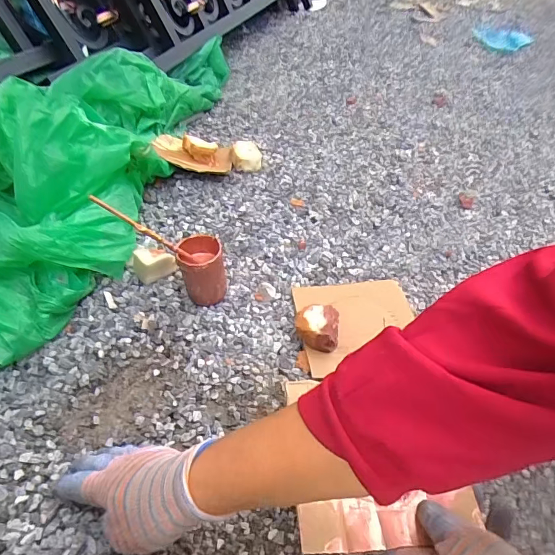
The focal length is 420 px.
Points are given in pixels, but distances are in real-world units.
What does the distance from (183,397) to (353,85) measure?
0.927 metres

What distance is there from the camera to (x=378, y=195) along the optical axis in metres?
0.751

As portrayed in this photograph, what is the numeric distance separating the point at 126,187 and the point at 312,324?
328 mm

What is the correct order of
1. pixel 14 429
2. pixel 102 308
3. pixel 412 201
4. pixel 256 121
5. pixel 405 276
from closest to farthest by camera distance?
pixel 14 429
pixel 102 308
pixel 405 276
pixel 412 201
pixel 256 121

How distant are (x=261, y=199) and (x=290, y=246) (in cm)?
11.8

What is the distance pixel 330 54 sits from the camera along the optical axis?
123.1 centimetres

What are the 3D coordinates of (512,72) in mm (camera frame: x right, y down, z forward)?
(723, -632, 1307)

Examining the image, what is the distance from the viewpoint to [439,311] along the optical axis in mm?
240

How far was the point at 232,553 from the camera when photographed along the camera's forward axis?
37.8cm

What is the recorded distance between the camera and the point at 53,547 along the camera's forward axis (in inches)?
13.73

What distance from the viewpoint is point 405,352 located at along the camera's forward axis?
233 millimetres

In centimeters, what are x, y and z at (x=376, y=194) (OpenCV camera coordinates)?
(17.6, -14.6, 75.2)

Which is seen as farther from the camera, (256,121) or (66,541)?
(256,121)

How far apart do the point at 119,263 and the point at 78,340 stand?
107 mm

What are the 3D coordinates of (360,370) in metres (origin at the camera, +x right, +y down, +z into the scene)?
(0.049, 0.055, 0.249)

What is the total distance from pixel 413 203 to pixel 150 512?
634 millimetres

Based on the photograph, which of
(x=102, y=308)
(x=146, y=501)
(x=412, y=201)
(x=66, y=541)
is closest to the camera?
(x=146, y=501)

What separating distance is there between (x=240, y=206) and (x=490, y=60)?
114.4 centimetres

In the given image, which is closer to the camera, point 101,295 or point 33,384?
point 33,384

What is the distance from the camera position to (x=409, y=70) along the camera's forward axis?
3.936 feet

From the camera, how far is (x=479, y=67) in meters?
1.308

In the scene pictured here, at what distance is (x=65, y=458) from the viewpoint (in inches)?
16.71

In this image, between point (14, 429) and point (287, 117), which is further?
point (287, 117)
